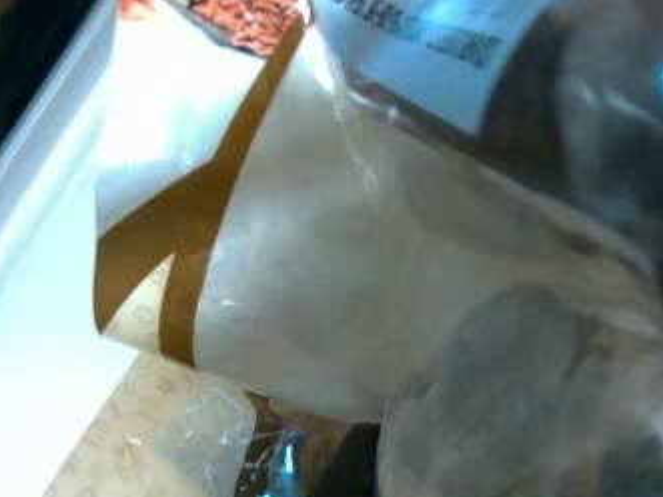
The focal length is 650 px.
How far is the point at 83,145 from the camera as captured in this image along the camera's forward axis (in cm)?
44.4

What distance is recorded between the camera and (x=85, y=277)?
460 mm

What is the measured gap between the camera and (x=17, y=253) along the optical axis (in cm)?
44.1

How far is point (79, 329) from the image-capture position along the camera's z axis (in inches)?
18.29

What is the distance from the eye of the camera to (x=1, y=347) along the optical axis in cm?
44.6
